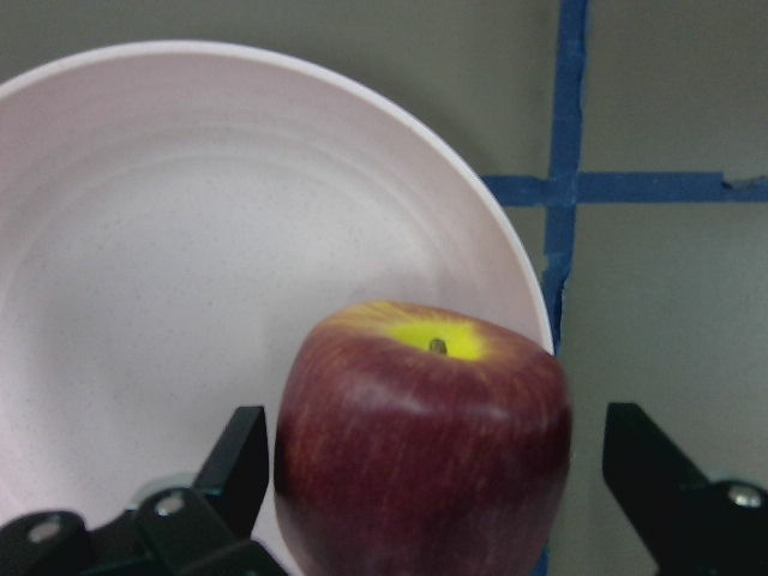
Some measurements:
Pushing the apple to the plate at (207, 195) moves it, in depth from the camera, farther
To be in the horizontal centre of the wrist-camera image, the plate at (207, 195) would need to be nudged to the right.
If the apple were picked up and set down at the plate at (207, 195), it would have traveled across the image to the left.
Vertical direction of the plate at (207, 195) from the apple in the frame: up
